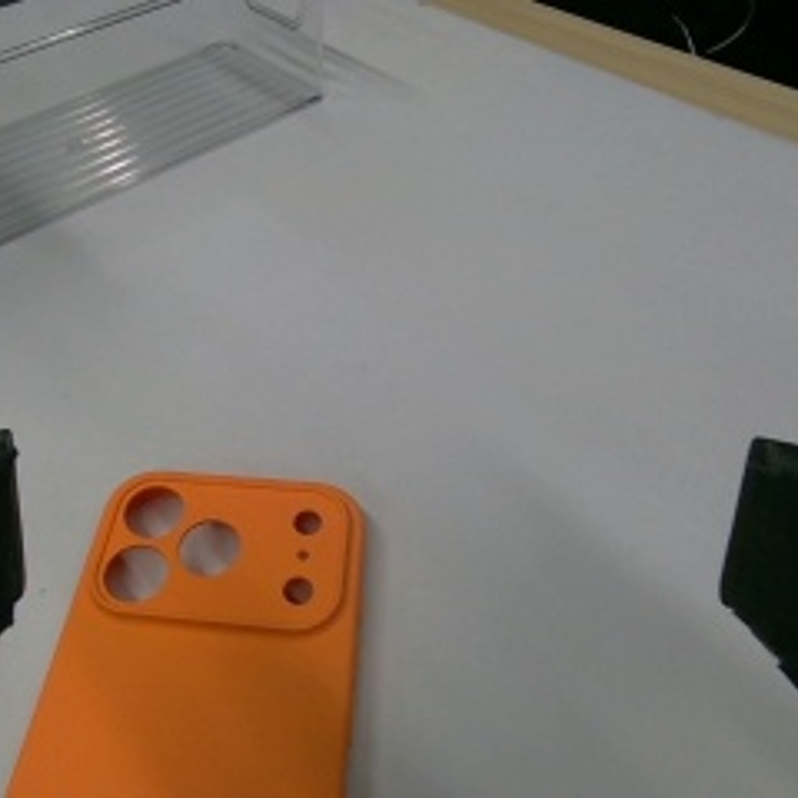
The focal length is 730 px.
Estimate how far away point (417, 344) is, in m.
0.260
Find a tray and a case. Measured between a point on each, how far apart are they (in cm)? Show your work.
Tray: pixel (28, 134), depth ~ 31.9 cm
Case: pixel (194, 663), depth ~ 17.5 cm
Difference in the image plane ~ 20.5 cm
Depth difference = 31.9 - 17.5 = 14.4 cm
Total distance = sqrt(difference in the image plane**2 + depth difference**2) = sqrt(20.5**2 + 14.4**2) = 25.1 cm
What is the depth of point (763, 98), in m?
0.400
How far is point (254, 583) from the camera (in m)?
0.186
